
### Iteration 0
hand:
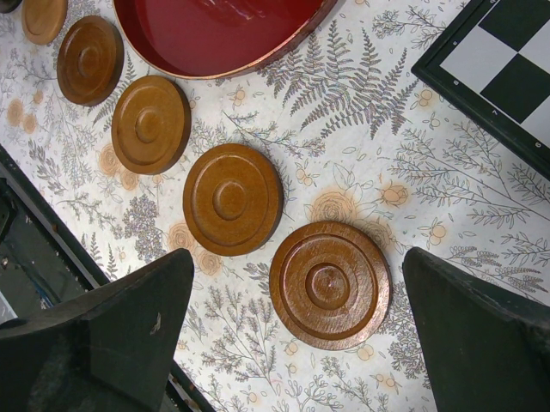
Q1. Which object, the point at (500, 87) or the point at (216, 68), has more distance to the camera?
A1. the point at (216, 68)

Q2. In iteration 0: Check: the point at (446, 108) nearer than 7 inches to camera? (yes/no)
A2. no


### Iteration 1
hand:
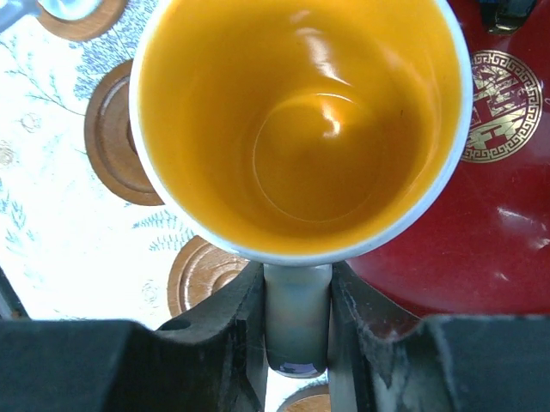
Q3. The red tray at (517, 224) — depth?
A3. 8.9 inches

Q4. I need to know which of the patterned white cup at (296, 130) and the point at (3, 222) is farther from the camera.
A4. the point at (3, 222)

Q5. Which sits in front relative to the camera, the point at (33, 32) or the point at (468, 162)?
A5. the point at (468, 162)

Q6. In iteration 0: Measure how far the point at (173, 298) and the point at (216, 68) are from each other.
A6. 12.1 inches


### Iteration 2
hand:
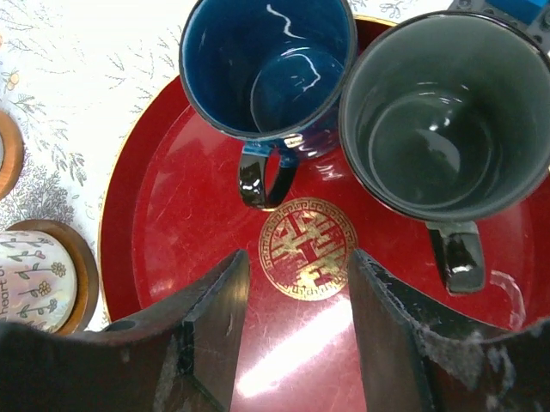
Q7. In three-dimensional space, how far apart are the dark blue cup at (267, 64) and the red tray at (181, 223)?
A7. 5.1 inches

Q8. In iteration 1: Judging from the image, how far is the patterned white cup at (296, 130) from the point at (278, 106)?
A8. 0.5 inches

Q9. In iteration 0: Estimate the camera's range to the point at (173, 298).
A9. 5.0 inches

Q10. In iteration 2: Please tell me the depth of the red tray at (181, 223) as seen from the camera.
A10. 11.2 inches

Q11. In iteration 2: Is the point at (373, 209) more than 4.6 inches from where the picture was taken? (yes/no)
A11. yes

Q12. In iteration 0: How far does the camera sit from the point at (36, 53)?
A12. 21.2 inches

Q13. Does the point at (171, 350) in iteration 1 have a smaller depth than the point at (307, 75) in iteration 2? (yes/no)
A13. yes

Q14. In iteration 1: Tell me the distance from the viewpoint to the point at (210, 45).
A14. 4.6 inches

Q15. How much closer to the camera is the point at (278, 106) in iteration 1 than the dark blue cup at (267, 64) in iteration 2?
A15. 4.0 inches

